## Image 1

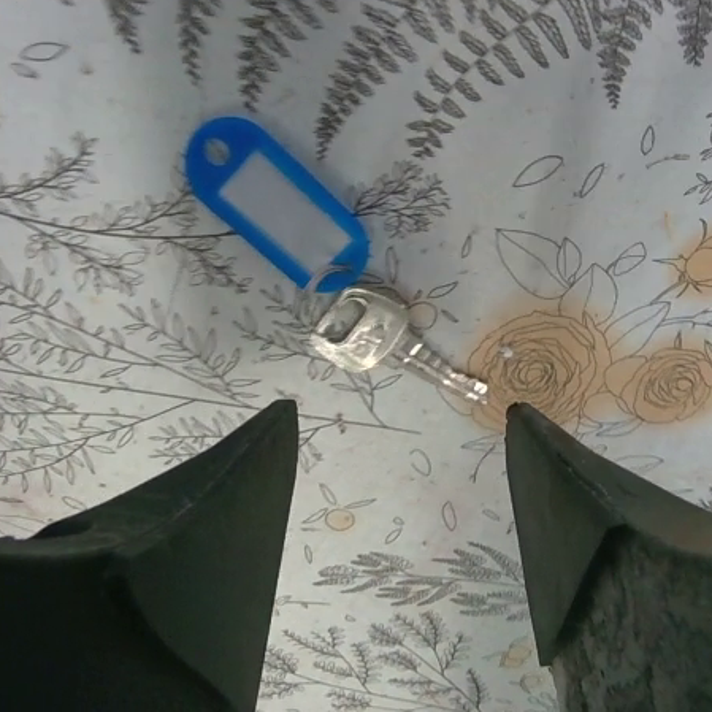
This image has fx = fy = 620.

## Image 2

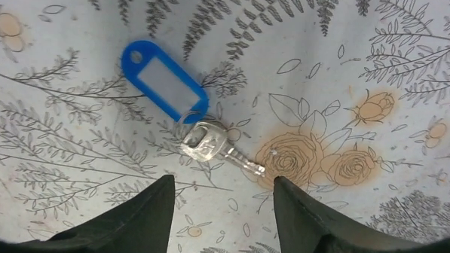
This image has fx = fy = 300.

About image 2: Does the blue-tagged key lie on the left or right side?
left

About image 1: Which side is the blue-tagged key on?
left

